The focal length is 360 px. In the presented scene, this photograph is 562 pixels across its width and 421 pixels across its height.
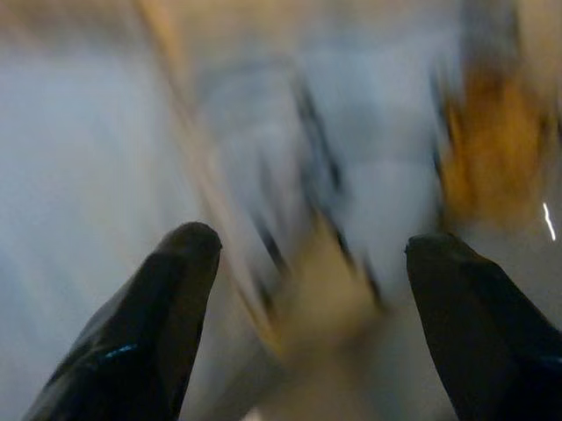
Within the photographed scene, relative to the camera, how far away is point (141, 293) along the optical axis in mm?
67

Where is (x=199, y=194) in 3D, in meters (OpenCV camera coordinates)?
(-0.044, -0.010, 0.186)

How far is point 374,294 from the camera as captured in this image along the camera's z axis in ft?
0.818

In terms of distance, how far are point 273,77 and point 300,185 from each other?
59 mm

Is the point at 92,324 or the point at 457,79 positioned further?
the point at 457,79

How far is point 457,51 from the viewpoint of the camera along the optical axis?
0.217 m

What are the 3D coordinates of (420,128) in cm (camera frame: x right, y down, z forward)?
(8.3, -5.2, 22.0)

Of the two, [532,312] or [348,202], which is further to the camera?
[348,202]

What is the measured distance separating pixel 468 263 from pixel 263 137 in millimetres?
132

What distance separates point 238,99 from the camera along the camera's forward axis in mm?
185

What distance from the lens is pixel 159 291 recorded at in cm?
6.7

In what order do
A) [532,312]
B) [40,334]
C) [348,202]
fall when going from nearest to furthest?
1. [532,312]
2. [40,334]
3. [348,202]

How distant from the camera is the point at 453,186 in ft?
0.872

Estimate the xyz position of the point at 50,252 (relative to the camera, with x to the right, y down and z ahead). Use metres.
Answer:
(-0.117, 0.020, 0.179)

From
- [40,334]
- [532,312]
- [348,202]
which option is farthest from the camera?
[348,202]

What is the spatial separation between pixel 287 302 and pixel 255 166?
0.083 metres

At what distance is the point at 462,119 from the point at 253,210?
6.22 inches

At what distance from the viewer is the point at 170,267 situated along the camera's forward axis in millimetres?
74

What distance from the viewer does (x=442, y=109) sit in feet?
0.734

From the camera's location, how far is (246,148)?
0.186 metres

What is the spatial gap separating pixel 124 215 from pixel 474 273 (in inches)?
6.54

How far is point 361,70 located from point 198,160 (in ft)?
0.344

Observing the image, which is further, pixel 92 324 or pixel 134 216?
pixel 134 216
